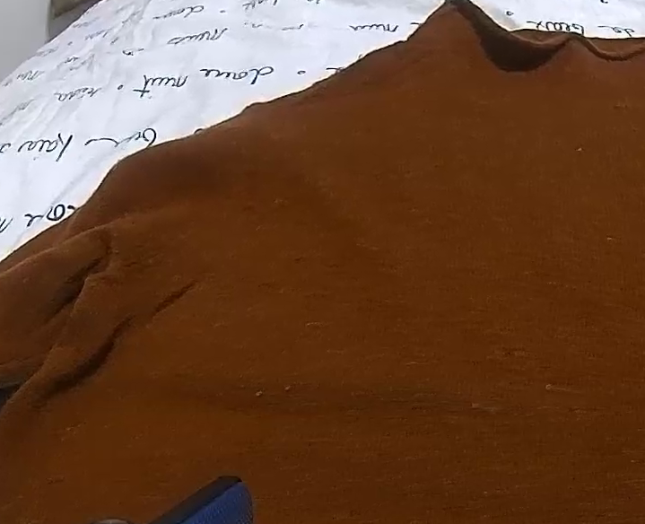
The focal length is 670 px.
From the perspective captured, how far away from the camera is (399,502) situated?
17.2 cm

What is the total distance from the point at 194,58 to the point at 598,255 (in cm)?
31.8

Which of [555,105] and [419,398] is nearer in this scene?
[419,398]

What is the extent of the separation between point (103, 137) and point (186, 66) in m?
0.08

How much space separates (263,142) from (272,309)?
0.11 meters

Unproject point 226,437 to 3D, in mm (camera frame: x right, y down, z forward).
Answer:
(-31, 53, 203)

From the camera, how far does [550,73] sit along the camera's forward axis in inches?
13.61

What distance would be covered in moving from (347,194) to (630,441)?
0.16m

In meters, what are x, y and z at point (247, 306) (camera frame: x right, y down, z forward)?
(-0.028, 0.016, 0.247)

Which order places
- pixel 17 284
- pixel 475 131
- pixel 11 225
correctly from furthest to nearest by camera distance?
pixel 11 225
pixel 475 131
pixel 17 284

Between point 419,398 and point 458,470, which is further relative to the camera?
point 419,398

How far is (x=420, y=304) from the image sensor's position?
22.5cm

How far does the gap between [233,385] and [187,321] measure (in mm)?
41

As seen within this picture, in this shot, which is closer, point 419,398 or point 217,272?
point 419,398

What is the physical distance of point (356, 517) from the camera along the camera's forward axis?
17.2 centimetres

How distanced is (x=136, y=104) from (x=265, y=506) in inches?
11.89

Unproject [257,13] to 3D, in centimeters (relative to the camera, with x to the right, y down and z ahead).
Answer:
(-5.6, -18.7, 48.6)

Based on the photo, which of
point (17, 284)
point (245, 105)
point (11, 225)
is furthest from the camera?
point (245, 105)

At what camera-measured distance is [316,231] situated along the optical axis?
0.27 m

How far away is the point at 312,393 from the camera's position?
0.21 metres

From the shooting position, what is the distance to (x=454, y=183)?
0.27m

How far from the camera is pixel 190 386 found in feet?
0.73

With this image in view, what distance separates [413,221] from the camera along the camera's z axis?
0.26 m
